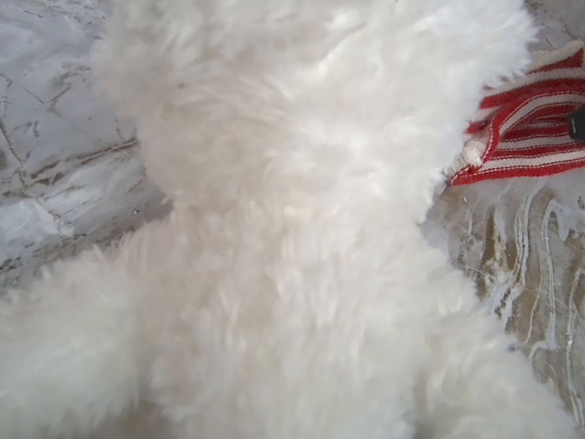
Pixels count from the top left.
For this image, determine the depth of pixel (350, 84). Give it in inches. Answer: Depth: 3.2 in.
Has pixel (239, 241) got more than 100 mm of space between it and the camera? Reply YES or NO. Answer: NO.
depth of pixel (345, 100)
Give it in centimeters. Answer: 8.3 cm or so.
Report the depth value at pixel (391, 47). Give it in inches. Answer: Pixel (391, 47) sits about 3.3 in away.
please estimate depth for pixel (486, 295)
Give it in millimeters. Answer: It's roughly 244 mm from the lens.
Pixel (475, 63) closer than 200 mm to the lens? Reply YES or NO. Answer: YES.
